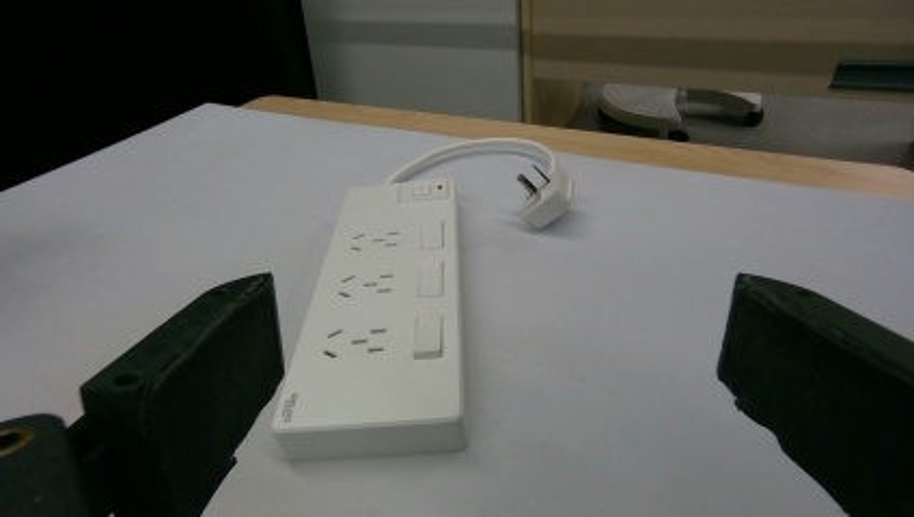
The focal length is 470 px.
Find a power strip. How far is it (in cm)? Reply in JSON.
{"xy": [371, 390], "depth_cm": 21.3}
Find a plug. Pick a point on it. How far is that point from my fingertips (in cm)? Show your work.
Where the fingertips would meet: at (493, 285), depth ≈ 11.2 cm
Plug: at (546, 203), depth ≈ 32.1 cm
Ahead = object depth - fingertip depth = 32.1 - 11.2 = 20.9 cm
Right of the fingertips ≈ 5.3 cm
Down from the fingertips ≈ -4.4 cm
Total distance = sqrt(ahead^2 + right^2 + down^2) = sqrt(20.9^2 + 5.3^2 + (-4.4)^2) = 22.0 cm
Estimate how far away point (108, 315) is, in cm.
31.4
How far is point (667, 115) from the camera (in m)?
1.696
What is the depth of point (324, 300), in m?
0.267
